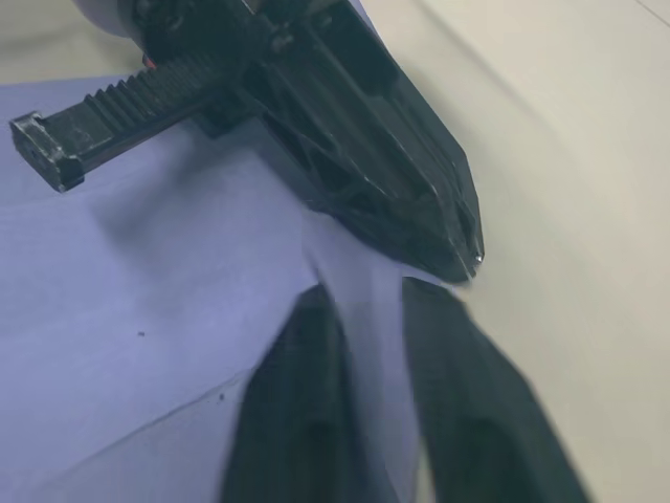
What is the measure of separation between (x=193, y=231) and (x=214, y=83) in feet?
0.114

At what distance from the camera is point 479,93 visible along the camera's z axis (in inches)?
6.20

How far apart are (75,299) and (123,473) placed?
0.036 m

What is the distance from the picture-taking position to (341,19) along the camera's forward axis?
9.4cm

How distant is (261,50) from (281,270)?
0.165ft

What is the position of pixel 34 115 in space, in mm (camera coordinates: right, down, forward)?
(-56, -24, 75)

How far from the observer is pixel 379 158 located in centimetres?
9.2

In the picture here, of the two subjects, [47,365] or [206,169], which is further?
[206,169]

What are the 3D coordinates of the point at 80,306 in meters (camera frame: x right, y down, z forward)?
(-0.054, 0.012, 0.086)

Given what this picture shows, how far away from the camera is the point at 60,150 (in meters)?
0.074

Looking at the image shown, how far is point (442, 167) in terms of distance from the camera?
96 millimetres

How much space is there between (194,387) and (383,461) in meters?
0.041

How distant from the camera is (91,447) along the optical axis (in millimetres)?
75

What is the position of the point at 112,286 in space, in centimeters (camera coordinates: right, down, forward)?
(-4.9, 0.8, 8.9)

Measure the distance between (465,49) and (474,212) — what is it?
0.340 ft

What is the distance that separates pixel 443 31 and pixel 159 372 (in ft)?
0.558

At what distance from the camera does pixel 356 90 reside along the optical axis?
9.1cm

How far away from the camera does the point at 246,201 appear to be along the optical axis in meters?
0.108

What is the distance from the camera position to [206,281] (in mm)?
95
